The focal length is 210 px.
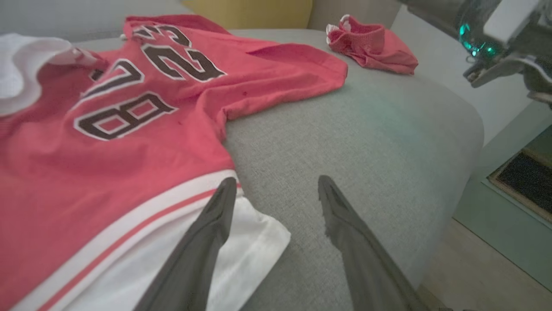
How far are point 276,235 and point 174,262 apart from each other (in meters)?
0.073

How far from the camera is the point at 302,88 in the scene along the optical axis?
0.837 feet

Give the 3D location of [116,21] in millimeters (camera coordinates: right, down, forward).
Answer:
(-349, -315, 439)

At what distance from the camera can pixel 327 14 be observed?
2.182 ft

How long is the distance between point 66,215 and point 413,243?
0.243 m

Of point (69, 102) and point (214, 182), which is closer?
point (214, 182)

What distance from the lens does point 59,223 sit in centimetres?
10.2

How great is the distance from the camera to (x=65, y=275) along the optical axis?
3.61 inches

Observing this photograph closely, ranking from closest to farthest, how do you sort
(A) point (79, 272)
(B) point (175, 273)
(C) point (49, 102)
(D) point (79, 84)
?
(B) point (175, 273) < (A) point (79, 272) < (C) point (49, 102) < (D) point (79, 84)

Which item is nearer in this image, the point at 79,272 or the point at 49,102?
the point at 79,272

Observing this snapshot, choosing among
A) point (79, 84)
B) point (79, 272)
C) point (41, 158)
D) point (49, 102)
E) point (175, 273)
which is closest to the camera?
point (175, 273)

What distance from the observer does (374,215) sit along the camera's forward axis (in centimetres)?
17.7

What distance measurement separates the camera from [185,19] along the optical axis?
0.927ft

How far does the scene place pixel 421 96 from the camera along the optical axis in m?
0.361

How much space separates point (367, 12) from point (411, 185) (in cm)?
64.0

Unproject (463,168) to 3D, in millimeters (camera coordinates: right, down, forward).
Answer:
(240, 4, 261)

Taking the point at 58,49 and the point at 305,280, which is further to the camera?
the point at 58,49

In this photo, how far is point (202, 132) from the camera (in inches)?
6.17

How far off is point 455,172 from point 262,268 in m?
0.267

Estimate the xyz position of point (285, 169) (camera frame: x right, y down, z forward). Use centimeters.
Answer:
(0.8, 0.4, 18.6)

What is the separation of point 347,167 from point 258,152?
88mm

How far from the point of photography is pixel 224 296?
0.105 metres

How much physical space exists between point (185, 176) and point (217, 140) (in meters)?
0.036
